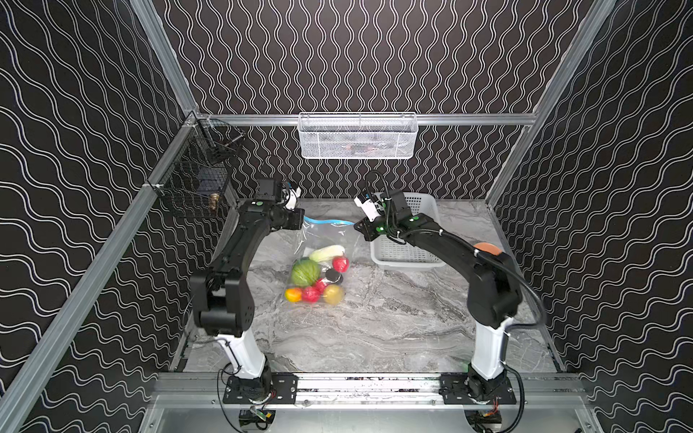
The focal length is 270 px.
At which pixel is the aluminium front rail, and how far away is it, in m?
(552, 391), 0.772 m
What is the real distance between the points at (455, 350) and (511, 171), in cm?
75.1
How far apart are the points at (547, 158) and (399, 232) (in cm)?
64.3
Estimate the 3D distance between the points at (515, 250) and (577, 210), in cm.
34.1
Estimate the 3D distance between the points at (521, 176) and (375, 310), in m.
0.780
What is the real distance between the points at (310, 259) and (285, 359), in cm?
32.0
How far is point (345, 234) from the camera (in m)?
0.902
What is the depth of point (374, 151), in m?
0.915
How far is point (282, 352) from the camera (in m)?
0.830
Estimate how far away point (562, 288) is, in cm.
83.3
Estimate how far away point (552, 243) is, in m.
0.881
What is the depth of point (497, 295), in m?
0.516
